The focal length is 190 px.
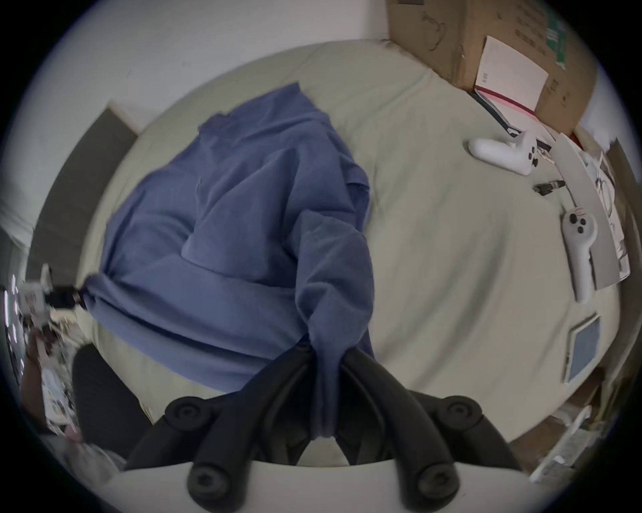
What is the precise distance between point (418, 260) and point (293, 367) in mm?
140

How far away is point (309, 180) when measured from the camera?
0.581ft

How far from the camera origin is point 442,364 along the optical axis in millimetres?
129

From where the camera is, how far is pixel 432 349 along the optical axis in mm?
135

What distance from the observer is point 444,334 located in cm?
13.6

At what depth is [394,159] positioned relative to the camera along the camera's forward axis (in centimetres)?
19.3

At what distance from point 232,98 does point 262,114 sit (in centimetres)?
23.0

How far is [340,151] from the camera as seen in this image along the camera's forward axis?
7.85 inches

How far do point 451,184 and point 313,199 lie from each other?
158mm

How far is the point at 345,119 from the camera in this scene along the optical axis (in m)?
0.225

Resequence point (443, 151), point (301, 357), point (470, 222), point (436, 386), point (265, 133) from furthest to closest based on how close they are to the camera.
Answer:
point (265, 133)
point (443, 151)
point (470, 222)
point (436, 386)
point (301, 357)

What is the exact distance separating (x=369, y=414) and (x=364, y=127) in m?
0.288

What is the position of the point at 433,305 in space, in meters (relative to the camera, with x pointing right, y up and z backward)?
(0.100, -0.043, -0.145)

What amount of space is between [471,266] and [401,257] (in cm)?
7.5

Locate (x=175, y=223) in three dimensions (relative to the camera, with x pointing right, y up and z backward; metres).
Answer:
(-0.207, 0.047, -0.216)

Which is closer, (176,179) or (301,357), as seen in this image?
(301,357)

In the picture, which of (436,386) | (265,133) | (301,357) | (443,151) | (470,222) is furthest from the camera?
(265,133)

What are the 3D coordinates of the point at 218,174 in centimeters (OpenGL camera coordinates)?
(-13.4, 10.8, -21.2)

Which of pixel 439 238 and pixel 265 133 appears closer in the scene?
pixel 439 238

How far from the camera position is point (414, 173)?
0.184m

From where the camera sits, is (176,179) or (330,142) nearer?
(330,142)

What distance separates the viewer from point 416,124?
0.677 feet

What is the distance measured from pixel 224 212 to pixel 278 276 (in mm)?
91
